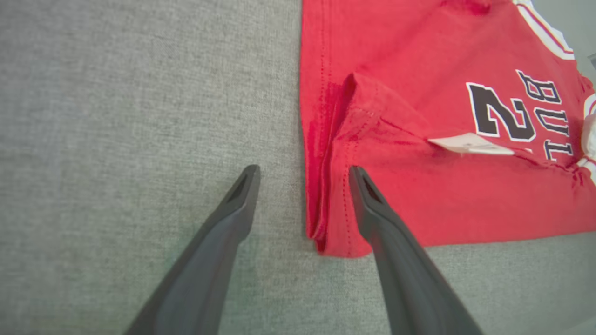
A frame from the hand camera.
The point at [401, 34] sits 16.1 centimeters from the camera.
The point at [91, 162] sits 8.9 centimeters from the camera.
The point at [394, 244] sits 6.8 centimeters from the camera.
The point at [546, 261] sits 17.9 centimeters from the camera.
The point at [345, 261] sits 11.9 centimeters from the camera.
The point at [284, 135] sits 11.7 centimeters from the camera.
